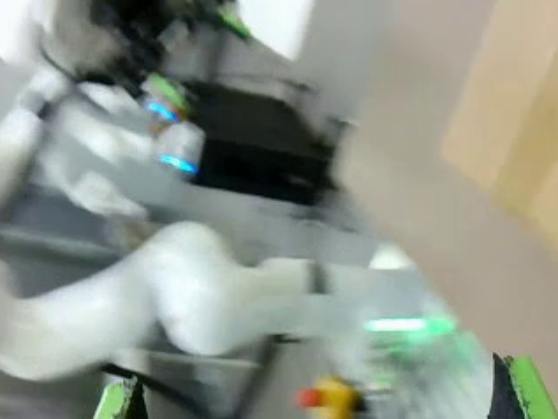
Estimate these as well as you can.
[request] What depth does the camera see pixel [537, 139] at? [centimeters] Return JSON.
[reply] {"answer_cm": 44.1}
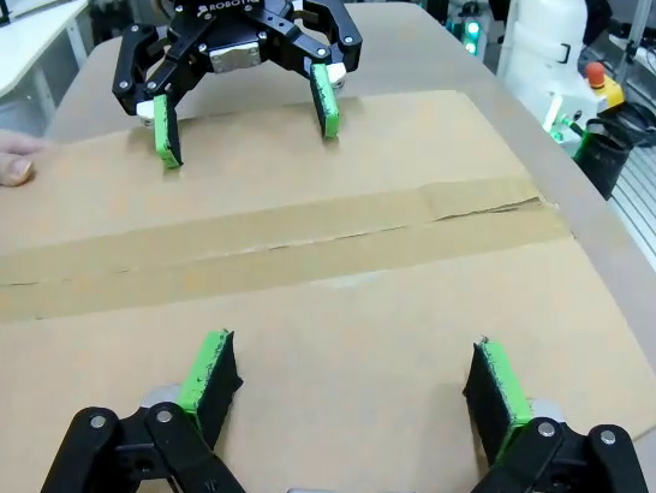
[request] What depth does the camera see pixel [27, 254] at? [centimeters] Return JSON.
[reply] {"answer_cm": 19.3}
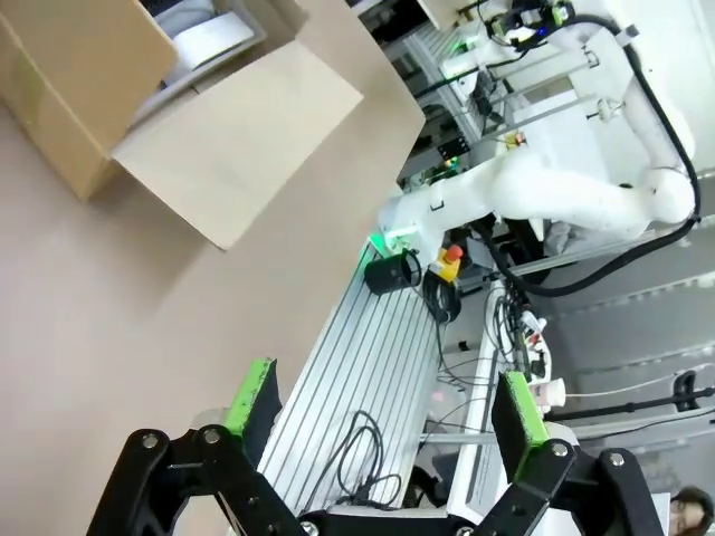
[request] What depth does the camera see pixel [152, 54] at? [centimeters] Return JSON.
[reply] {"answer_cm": 20.4}
